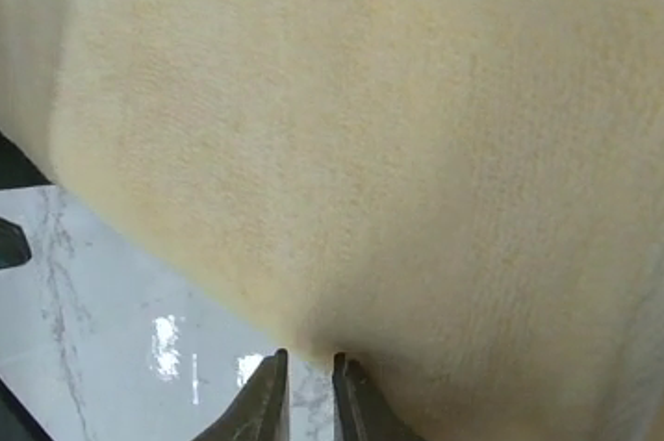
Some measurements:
> From the wrist camera, does the pale yellow towel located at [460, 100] show up left or right of the gripper?
Right
> how far till the fingertips are even with the pale yellow towel
(Unit: mm)
15 millimeters
